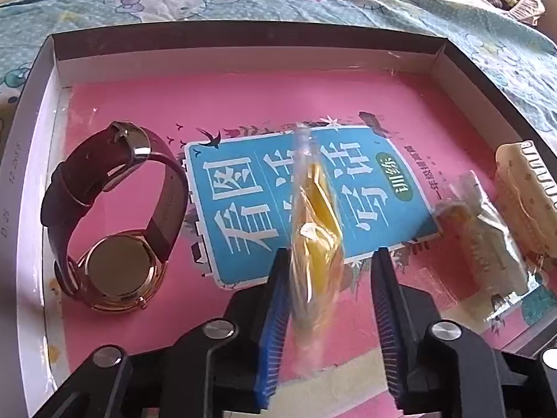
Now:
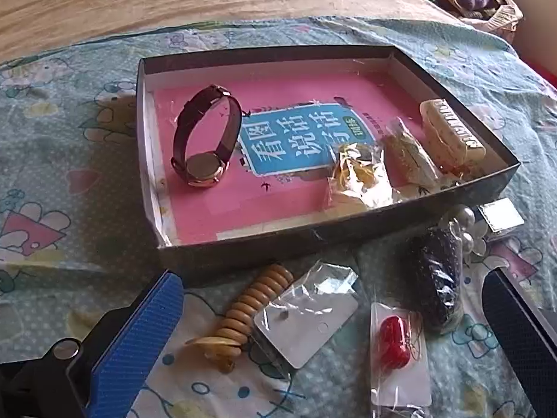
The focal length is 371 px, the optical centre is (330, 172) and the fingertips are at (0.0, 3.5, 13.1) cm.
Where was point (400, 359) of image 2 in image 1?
out of view
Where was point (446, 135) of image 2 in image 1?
[538, 208]
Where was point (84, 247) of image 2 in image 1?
out of view
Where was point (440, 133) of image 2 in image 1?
[527, 201]
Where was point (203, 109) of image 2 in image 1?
[97, 181]
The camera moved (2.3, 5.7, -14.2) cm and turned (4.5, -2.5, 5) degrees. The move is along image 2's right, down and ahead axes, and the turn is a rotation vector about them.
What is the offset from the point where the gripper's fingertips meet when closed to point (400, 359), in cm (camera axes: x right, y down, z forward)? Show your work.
In image 1: out of view, so can't triangulate
Depth by eye ~ 18.9 cm
Right of the camera ~ 4.0 cm
Down from the camera ~ 10.6 cm
From the fingertips = (right, down, depth) - fingertips = (4.0, 10.6, 18.9) - (0.0, 3.5, 13.1) = (4.0, 7.1, 5.8) cm
Would closing now pinch that exact spot? no
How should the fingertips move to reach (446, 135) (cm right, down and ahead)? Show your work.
In image 1: (538, 208)
Lens distortion: too large to triangulate
Depth by eye ~ 31.9 cm
Right of the camera ~ 10.4 cm
Down from the camera ~ -3.3 cm
From the fingertips = (right, down, depth) - fingertips = (10.4, -3.3, 31.9) - (0.0, 3.5, 13.1) = (10.4, -6.8, 18.8) cm
Would closing now pinch that exact spot? no
